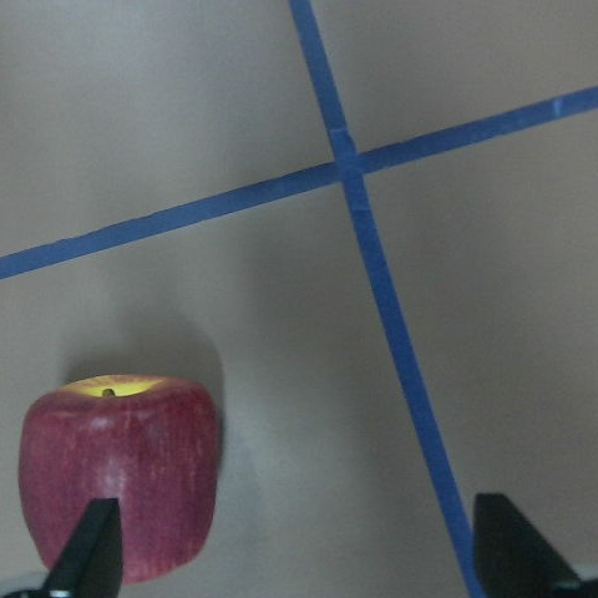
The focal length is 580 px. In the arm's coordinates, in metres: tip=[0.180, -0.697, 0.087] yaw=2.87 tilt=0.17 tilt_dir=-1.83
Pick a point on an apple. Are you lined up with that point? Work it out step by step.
Apple: pixel (130, 439)
Where the gripper would land: (280, 445)
Offset right in the image: about -0.053 m
Offset up in the image: about 0.013 m
Image right, in the arm's axes = (cos(yaw), sin(yaw)) = (cos(2.87), sin(2.87)) = (-0.963, 0.268)
Image up, in the arm's axes = (-sin(yaw), cos(yaw)) = (-0.268, -0.963)
Move = offset right * image right + offset up * image up = -0.053 * (-0.963, 0.268) + 0.013 * (-0.268, -0.963) = (0.048, -0.027) m
Target = tip + move = (0.180, -0.697) + (0.048, -0.027) = (0.228, -0.724) m
Length of the move = sqrt(0.048^2 + (-0.027)^2) = 0.055 m
Lined up (within 0.02 m)? 0.055 >= 0.02, so no
